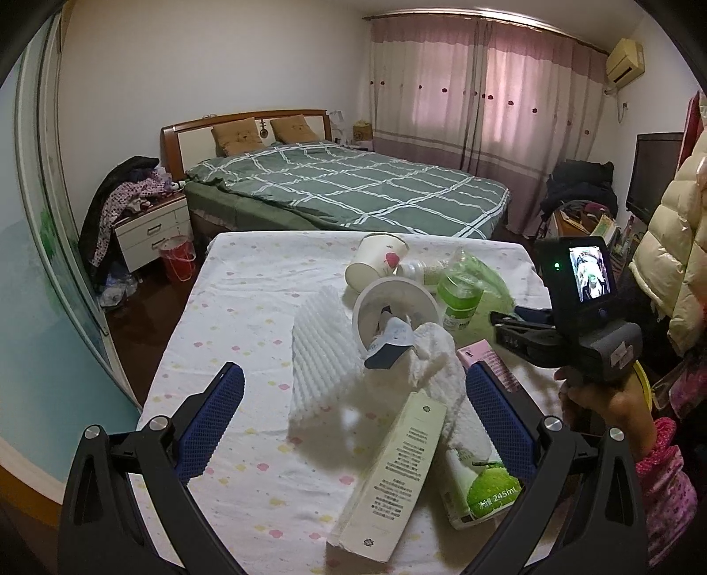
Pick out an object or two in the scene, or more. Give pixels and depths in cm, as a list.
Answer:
- white round tub (394,305): 28.6 cm
- cream oblong carton (393,478): 13.0 cm

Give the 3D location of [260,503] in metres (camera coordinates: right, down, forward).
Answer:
(-0.073, 0.170, 0.161)

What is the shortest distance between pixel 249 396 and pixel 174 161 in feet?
7.292

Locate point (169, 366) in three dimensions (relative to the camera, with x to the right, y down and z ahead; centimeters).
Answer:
(-21.1, 8.7, 25.6)

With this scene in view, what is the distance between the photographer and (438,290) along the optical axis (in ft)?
1.061

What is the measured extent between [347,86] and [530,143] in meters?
2.325

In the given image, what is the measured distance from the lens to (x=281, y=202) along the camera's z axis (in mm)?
1219

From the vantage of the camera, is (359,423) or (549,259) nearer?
(549,259)

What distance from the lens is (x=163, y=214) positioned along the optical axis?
1.499 m

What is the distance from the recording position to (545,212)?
197.5cm

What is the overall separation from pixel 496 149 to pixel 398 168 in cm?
139.9

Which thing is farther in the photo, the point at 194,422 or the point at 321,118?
the point at 321,118

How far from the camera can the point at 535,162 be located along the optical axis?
85.21 inches

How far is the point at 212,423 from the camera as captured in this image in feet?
0.252

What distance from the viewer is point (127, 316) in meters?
1.302

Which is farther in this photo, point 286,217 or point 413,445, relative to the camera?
point 286,217

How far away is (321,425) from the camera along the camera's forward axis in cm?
22.7

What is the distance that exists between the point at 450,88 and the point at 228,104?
238.4cm
